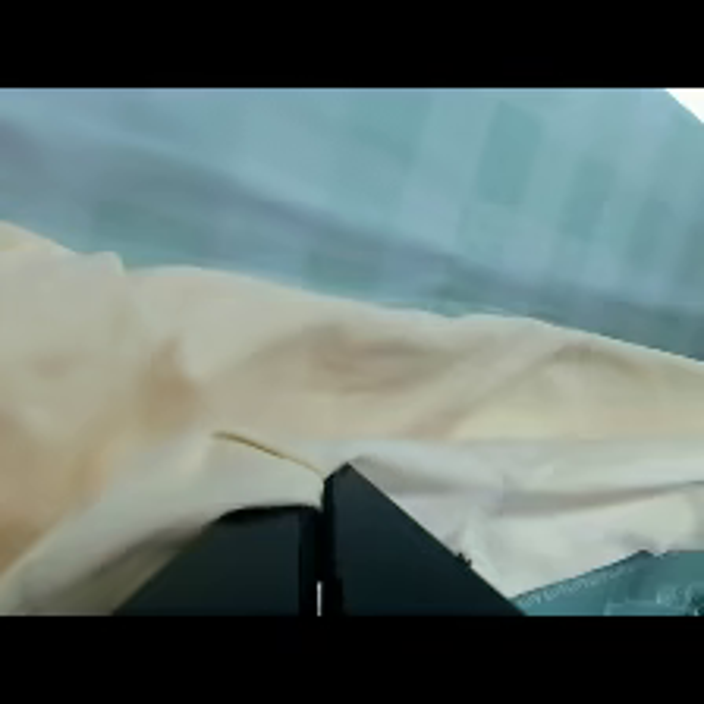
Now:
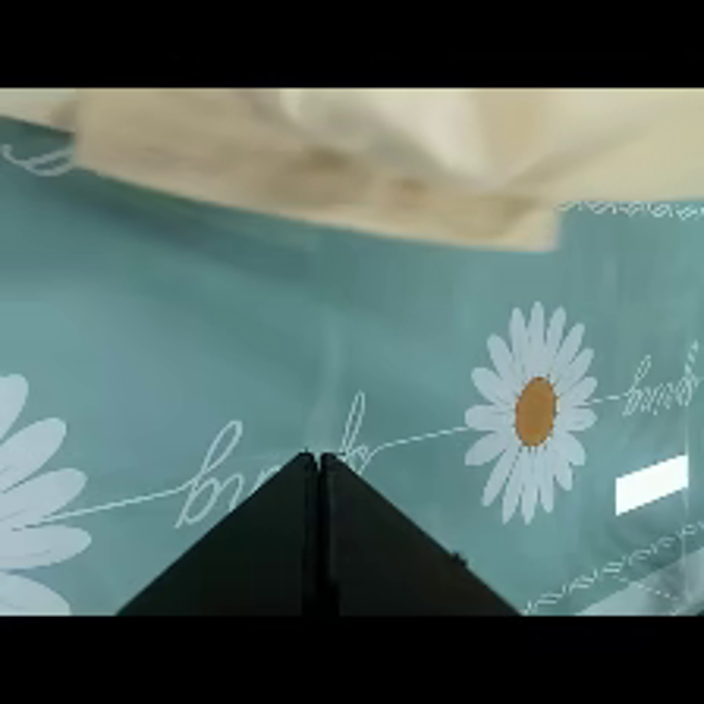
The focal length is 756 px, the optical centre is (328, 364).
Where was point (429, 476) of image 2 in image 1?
out of view
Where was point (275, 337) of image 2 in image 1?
out of view
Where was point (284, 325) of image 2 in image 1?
out of view
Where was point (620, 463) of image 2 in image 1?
out of view
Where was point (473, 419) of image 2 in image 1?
out of view
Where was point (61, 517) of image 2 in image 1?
out of view
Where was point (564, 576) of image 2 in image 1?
out of view
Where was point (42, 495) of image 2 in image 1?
out of view
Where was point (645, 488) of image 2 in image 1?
out of view
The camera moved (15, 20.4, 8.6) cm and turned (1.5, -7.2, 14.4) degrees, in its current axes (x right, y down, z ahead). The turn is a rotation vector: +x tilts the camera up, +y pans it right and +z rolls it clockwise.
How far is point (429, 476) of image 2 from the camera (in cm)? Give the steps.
Same point in image 1: out of view, so can't triangulate
Depth by eye ≈ 35.9 cm
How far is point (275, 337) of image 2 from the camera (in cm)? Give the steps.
Same point in image 1: out of view, so can't triangulate
Depth by eye ≈ 29.6 cm
